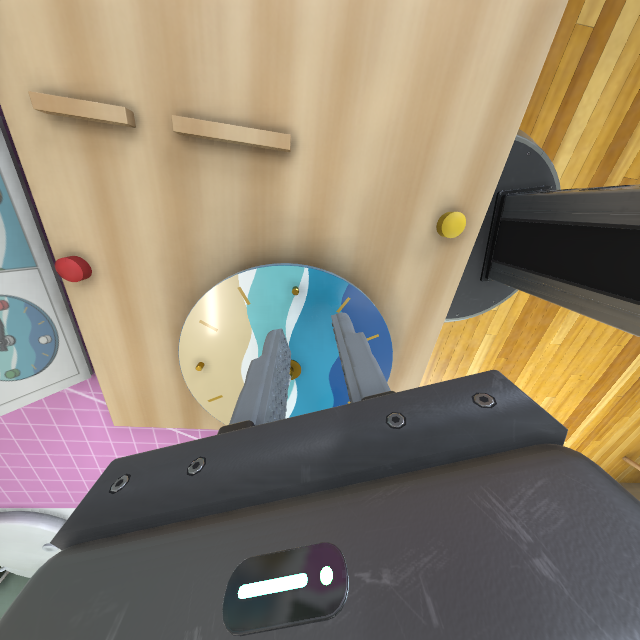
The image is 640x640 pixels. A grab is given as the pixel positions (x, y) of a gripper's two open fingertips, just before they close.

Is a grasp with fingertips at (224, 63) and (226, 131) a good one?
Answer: No

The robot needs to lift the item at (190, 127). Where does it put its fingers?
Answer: [[235, 104], [236, 165]]

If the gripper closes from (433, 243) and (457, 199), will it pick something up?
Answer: Yes

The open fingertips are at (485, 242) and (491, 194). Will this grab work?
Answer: No

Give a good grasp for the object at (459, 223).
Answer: [[440, 250], [458, 195]]

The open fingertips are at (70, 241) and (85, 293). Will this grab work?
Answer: Yes

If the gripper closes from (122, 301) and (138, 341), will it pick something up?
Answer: No

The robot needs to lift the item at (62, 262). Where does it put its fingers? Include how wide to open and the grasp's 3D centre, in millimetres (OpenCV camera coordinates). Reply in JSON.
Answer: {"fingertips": [[57, 242], [93, 292]], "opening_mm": 39, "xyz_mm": [-183, -39, 177]}

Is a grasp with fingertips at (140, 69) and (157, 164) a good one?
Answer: No

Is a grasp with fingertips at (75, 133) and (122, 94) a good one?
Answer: No

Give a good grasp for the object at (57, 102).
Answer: [[80, 77], [96, 144]]

